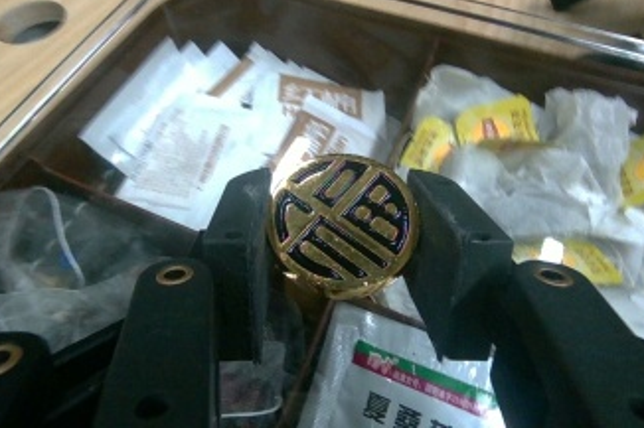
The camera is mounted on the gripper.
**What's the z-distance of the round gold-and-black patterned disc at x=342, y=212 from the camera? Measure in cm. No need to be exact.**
roughly 9cm

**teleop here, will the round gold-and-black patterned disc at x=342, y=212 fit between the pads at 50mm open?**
yes

